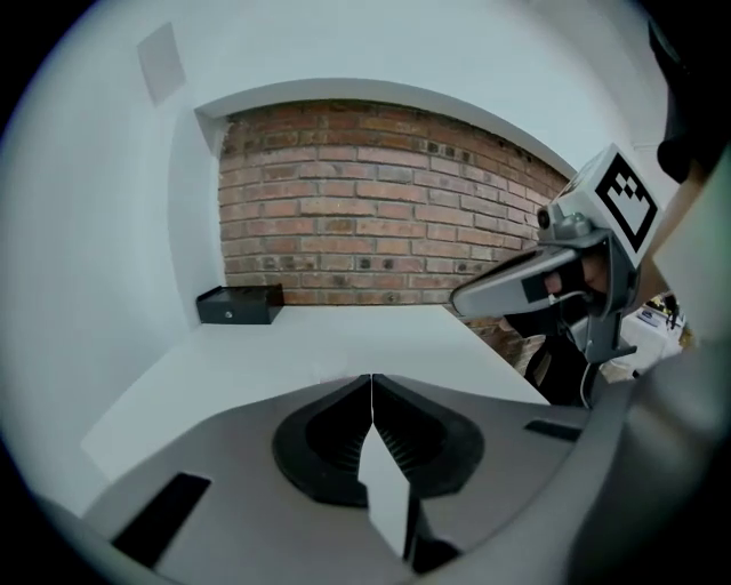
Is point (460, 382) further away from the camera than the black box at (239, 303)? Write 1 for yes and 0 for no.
0
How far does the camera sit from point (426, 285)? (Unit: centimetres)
60.7 cm.
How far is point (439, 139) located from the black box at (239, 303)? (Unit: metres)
0.817 m.
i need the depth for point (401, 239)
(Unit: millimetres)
550 mm.
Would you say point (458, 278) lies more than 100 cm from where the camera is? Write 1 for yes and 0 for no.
0
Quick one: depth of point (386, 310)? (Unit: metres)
0.577 m.
